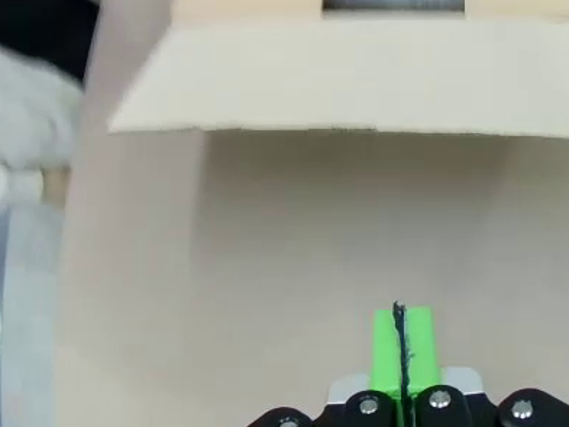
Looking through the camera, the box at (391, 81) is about 11.5 in away.
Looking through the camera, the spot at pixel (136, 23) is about 21.3 in away.
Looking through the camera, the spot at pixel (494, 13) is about 12.8 in away.
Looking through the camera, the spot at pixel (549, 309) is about 15.0 in away.
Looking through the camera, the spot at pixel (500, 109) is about 10.2 in away.
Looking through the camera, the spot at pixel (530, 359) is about 14.9 in away.
